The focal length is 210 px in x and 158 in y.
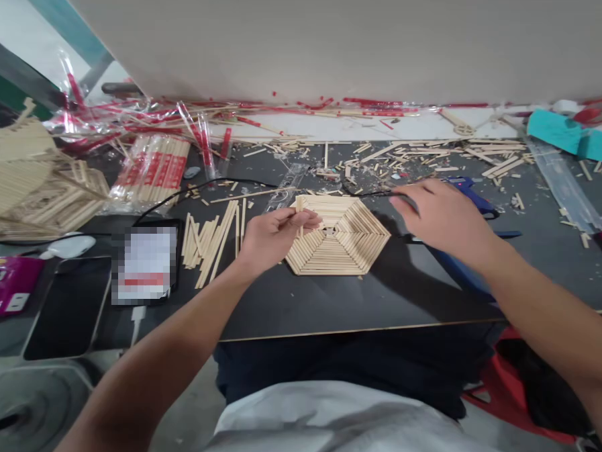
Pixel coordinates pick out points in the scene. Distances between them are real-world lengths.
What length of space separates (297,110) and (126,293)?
1.790 ft

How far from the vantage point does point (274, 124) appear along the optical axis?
0.473 metres

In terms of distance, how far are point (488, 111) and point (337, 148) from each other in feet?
1.297

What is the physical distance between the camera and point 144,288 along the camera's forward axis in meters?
0.281

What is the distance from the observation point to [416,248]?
32.7cm

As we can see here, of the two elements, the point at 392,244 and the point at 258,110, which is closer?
the point at 392,244

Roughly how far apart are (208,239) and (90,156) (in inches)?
13.42

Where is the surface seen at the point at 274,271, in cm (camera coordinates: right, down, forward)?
(-3.8, 9.0, 32.5)

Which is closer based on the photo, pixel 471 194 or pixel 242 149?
pixel 471 194

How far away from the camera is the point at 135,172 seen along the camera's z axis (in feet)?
1.267

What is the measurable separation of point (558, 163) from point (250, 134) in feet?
2.077

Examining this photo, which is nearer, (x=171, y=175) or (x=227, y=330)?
(x=227, y=330)

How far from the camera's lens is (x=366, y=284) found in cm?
31.1

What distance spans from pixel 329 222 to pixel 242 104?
0.404 metres

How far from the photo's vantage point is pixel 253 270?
0.258m

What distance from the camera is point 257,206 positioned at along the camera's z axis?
377mm

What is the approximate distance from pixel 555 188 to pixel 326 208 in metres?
0.447

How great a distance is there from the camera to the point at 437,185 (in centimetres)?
25.2

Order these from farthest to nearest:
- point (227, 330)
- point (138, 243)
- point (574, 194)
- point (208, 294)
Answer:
1. point (138, 243)
2. point (574, 194)
3. point (227, 330)
4. point (208, 294)

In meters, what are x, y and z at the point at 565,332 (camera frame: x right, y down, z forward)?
(0.265, 0.140, 0.196)

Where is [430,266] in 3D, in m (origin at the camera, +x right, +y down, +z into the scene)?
(0.202, 0.084, 0.318)

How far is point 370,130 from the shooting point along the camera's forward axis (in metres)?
0.462

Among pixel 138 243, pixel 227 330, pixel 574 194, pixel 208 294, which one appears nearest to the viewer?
pixel 208 294
